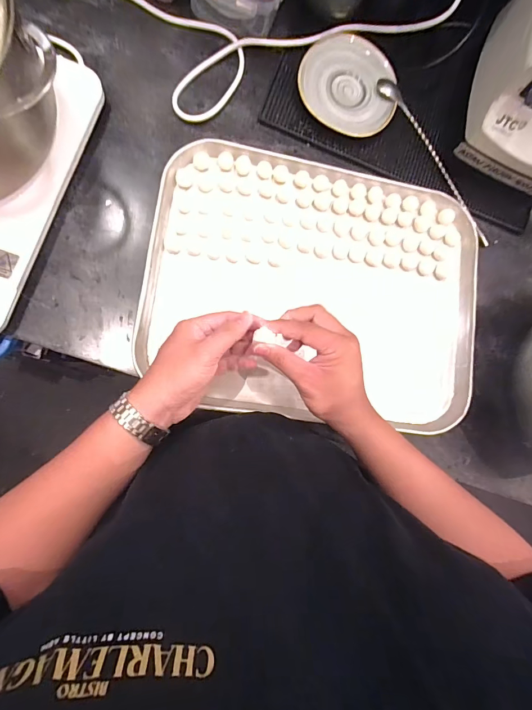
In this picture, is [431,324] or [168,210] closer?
[168,210]

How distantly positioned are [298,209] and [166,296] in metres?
0.227

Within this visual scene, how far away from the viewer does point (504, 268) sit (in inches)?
22.18

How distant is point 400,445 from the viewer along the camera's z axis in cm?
36.6

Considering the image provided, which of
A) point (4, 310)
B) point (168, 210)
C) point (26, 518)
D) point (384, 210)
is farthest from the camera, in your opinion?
point (384, 210)

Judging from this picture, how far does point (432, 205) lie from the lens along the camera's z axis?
0.542m

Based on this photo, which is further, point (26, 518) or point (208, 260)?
point (208, 260)

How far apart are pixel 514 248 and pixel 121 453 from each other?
2.057 ft

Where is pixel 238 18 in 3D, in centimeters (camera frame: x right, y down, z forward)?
(-3.8, -45.8, 48.8)

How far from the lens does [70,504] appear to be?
30.8 centimetres

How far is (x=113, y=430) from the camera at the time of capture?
0.325 metres

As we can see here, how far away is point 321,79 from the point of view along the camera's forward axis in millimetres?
518

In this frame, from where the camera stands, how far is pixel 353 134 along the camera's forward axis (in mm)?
526

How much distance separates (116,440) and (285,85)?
1.750 ft

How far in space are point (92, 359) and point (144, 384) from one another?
163 millimetres

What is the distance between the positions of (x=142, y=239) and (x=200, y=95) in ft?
0.735

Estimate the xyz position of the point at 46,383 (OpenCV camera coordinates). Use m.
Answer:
(-0.780, 0.101, 1.272)

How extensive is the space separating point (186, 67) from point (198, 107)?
0.196 ft

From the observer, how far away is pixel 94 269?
0.466 m

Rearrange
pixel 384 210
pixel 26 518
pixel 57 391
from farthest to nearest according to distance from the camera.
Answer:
pixel 57 391 > pixel 384 210 > pixel 26 518

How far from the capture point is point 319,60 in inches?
20.16

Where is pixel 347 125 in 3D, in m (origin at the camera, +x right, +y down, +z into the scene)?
(0.120, -0.336, 0.525)

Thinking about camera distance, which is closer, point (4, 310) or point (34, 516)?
point (34, 516)
